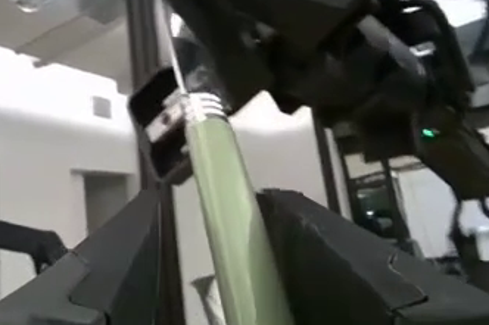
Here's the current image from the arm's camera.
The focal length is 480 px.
- How far apart are the fingertips and the green handle located at x=229, y=238? Tell me briefly.
- 0.9 cm away.
